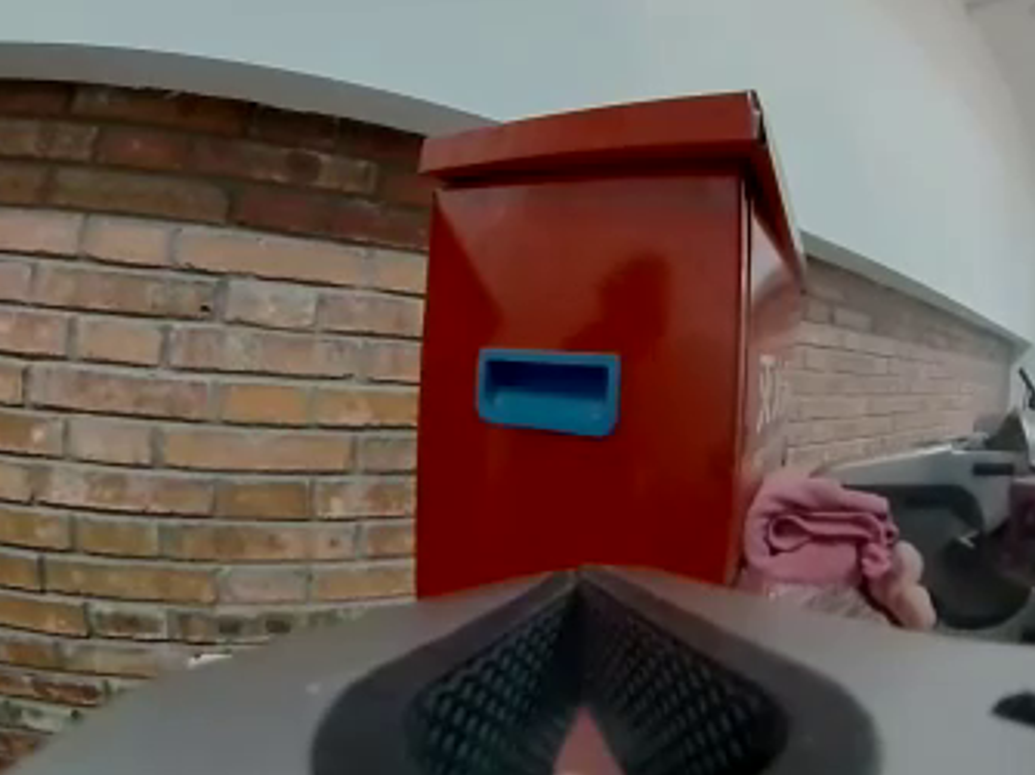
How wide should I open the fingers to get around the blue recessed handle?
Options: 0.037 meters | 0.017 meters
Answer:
0.037 meters
